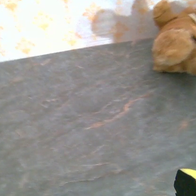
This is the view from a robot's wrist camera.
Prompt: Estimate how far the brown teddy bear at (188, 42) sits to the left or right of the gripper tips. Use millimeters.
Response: 181 millimeters to the right.

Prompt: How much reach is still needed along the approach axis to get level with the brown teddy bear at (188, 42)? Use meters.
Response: ~0.271 meters.

